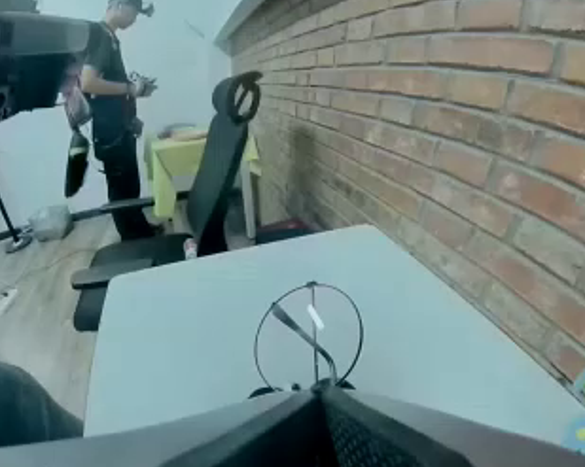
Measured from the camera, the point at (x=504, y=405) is 272 mm away.
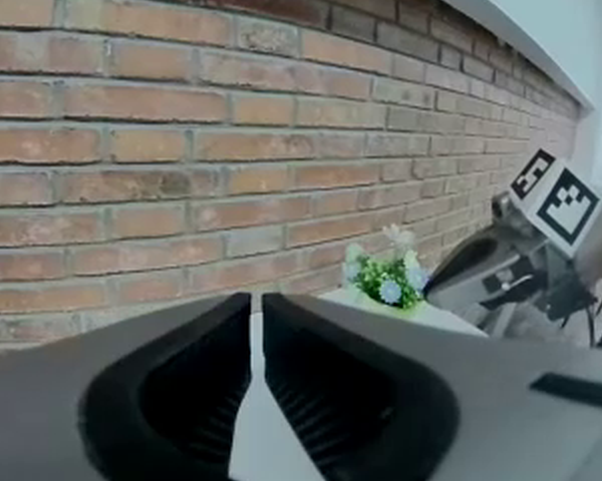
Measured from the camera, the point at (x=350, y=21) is 467 mm away.
